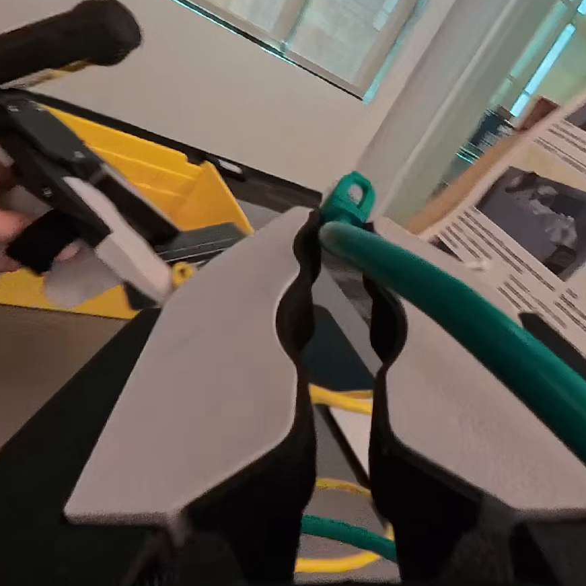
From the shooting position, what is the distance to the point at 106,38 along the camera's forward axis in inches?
11.79

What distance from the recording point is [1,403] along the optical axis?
0.400 metres

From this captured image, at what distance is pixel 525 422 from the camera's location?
7.4 cm

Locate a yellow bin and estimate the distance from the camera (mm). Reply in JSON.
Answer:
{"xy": [152, 163], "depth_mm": 643}

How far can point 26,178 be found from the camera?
295mm

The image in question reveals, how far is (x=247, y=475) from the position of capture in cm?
7.1

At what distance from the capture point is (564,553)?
0.059m

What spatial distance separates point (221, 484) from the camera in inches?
2.77
